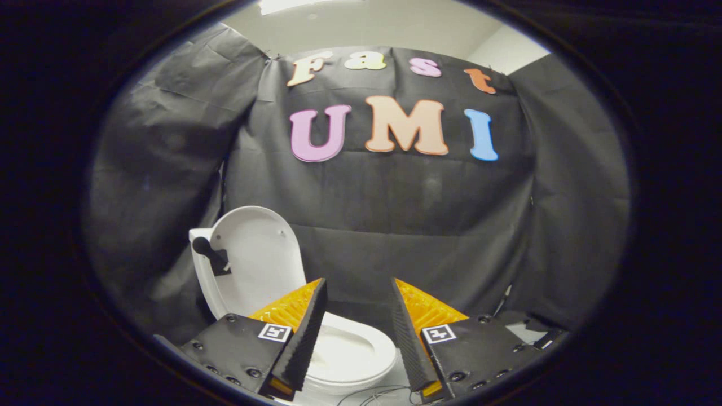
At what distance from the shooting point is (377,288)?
0.69 metres

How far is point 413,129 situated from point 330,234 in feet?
1.94

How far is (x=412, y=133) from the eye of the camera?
0.67 metres

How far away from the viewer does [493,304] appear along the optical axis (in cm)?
62.4

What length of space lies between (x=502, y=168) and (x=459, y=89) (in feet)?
1.68

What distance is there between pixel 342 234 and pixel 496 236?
66.5 centimetres

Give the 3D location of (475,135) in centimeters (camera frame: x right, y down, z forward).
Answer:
(49.2, -38.8, 65.8)

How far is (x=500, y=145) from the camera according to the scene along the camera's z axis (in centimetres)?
64.8

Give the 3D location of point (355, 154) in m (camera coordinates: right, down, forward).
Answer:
(-0.042, -0.259, 0.710)

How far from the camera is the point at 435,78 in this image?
655 mm

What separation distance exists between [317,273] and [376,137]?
26.79 inches

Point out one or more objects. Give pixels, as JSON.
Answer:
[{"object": "dark knob-like fitting", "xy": [204, 248]}]

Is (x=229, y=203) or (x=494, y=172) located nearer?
(x=494, y=172)

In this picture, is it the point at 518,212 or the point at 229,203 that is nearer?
the point at 518,212

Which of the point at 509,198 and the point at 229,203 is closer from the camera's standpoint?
the point at 509,198

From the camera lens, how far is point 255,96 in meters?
0.72

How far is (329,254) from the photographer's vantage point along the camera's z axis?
714mm

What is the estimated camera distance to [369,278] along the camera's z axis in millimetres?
696
